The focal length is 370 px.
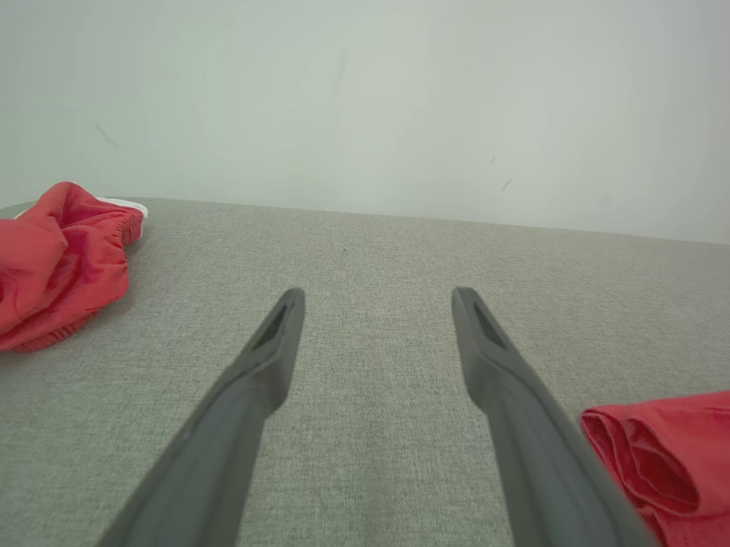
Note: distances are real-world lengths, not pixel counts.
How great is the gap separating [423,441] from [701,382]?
0.19m

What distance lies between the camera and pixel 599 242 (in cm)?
39.2

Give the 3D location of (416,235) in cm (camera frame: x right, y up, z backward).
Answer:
(4.8, 3.6, -35.0)

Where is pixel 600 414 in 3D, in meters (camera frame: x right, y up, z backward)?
(0.115, -0.069, -0.179)

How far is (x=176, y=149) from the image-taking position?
492 mm

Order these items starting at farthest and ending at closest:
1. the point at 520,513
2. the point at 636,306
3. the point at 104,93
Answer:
1. the point at 104,93
2. the point at 636,306
3. the point at 520,513

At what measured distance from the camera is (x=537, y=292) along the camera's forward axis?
282 millimetres

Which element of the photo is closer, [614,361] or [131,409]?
[131,409]

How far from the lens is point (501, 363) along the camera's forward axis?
0.08 m

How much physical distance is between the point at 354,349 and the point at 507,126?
1.406ft

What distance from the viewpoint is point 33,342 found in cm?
19.1

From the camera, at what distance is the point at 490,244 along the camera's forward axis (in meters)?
0.35

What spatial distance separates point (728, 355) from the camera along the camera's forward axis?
246 millimetres

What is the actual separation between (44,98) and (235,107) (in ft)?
0.78

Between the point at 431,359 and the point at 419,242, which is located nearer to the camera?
the point at 431,359

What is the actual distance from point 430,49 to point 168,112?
1.116 feet

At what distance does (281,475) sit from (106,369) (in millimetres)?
108

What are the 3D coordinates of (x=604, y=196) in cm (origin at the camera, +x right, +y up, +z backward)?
(37.5, 12.1, -56.7)

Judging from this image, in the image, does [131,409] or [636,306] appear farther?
[636,306]

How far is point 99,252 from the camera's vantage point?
0.704ft

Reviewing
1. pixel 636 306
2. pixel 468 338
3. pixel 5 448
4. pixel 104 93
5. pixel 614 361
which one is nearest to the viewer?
pixel 468 338

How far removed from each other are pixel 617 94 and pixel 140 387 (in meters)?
0.62

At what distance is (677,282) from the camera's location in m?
0.33
